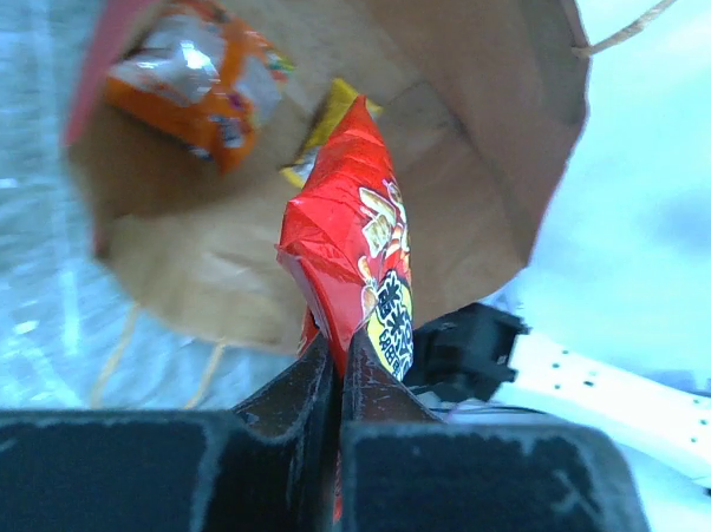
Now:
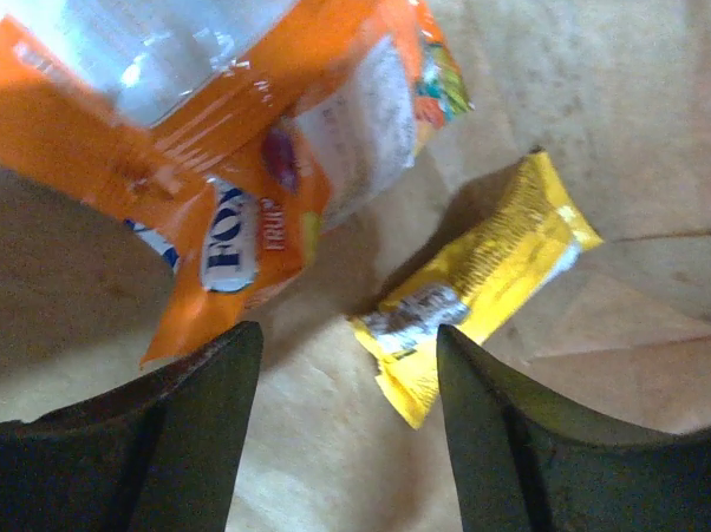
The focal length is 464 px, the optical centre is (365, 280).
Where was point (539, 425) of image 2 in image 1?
on the gripper
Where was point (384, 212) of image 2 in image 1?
[275, 125]
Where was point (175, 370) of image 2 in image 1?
on the gripper
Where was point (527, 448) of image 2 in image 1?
on the gripper
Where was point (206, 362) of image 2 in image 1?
on the gripper
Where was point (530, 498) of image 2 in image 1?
on the gripper
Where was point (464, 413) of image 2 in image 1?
on the gripper
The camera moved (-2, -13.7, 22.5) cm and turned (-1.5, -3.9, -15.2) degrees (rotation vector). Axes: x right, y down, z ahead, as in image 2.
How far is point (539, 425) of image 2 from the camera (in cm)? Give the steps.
Same point in image 1: it moves with the camera, so can't triangulate
Depth ≈ 7.1 cm
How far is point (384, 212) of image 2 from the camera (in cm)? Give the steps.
Same point in image 1: (275, 125)
Lens distortion: small
With the camera's turn undone = (275, 125) rotated by (1.5, 3.9, 15.2) degrees = (352, 99)
Disparity in y = 99 - 212 = -113 px
Pixels from centre = 99 - 280 = -181 px
Depth = (focal length × move down - pixels from centre × move ahead) / disparity = (464 × (-13.7) - (-181) × 22.5) / (-113) = (-6356.8 - (-4072.5)) / (-113) = -2284.3 / (-113) = 20.2 cm
